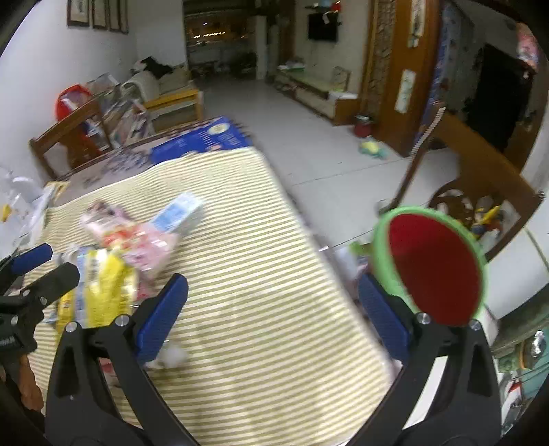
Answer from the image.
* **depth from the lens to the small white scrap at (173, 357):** 20 centimeters
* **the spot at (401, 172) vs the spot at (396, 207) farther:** The spot at (401, 172)
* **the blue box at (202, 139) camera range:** 54 centimeters
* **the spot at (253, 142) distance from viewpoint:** 55 centimeters
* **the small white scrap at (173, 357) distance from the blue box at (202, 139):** 52 centimeters
